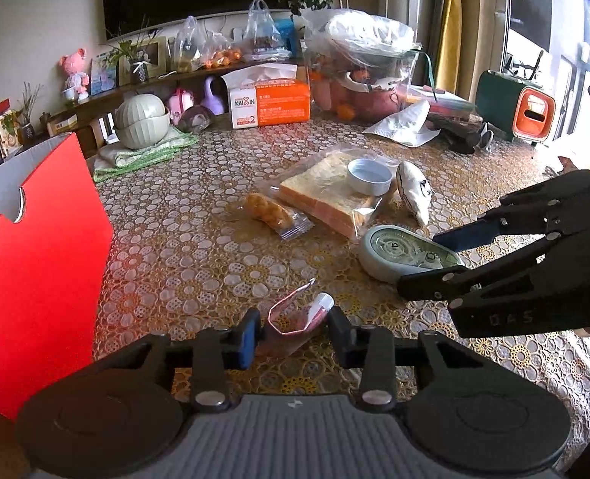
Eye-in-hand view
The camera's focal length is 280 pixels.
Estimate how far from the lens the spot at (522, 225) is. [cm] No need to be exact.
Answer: 15 cm
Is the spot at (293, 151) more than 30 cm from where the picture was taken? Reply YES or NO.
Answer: YES
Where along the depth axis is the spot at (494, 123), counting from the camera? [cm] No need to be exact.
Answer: 50 cm
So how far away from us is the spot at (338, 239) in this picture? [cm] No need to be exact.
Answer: 23 cm
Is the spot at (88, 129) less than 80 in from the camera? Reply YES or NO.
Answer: YES
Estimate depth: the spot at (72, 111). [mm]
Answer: 1199 mm
